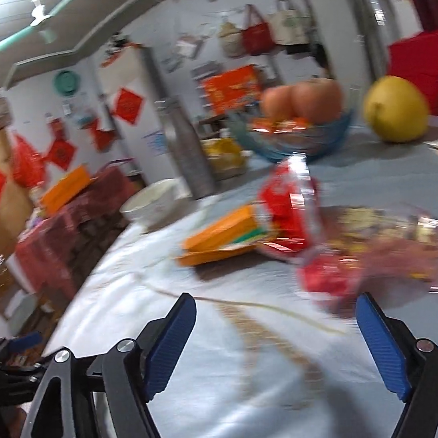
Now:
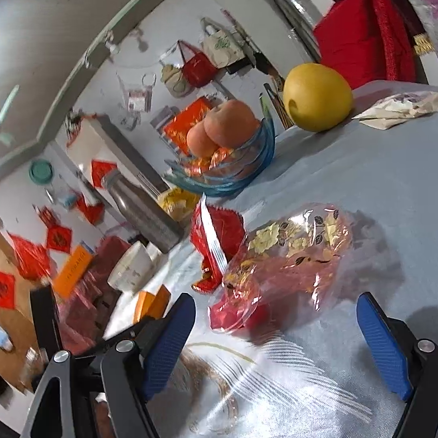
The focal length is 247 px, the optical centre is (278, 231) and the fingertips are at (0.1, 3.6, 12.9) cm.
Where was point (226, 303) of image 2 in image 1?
[328, 268]
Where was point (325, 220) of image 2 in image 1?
[422, 222]
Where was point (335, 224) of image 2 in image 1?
[433, 229]
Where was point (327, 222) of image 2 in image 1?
[424, 224]
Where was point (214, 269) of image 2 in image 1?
[302, 231]
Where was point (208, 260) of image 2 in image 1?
[289, 220]
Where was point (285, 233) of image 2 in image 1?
[379, 220]
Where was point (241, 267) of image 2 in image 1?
[344, 237]
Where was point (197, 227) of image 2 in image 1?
[279, 184]
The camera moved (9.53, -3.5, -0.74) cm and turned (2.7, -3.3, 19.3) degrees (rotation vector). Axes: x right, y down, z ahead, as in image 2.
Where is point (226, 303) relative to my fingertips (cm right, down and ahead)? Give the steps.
Same point in image 1: (328, 268)
Lens distortion: small
With the camera's turn undone = (328, 268) rotated by (-2.7, 3.3, -19.3) degrees = (355, 259)
Shift in x = 355 − 226 = 129 px
Pixels from centre = 355 − 278 = 77 px
Depth = (focal length × move right − pixels from centre × move ahead) ÷ shift = (247 × 9.53 − 77 × (-0.74)) ÷ 129 = (2353.91 − (-56.98)) ÷ 129 = 2410.89 ÷ 129 = 18.7 cm
Right of the camera ≈ -4.1 cm
Down from the camera ≈ 5.7 cm
Offset = (right, down, depth) − fingertips = (-4.1, 5.7, 18.7) − (0.1, 3.6, 12.9) = (-4.2, 2.1, 5.8) cm
Between the fingers? no
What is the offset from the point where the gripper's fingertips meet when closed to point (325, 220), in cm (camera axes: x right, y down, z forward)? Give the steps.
Same point in image 1: (422, 222)
Lens distortion: too large to triangulate
Estimated depth ≈ 19.8 cm
Right of the camera = (x − centre x) × depth ÷ focal length = (325 − 278) × 19.8 ÷ 247 = 3.8 cm
Down from the camera = (y − centre y) × depth ÷ focal length = (220 − 231) × 19.8 ÷ 247 = -0.9 cm
Offset = (right, down, depth) − fingertips = (3.8, -0.9, 19.8) − (0.1, 3.6, 12.9) = (3.7, -4.5, 6.9) cm
Between the fingers? no
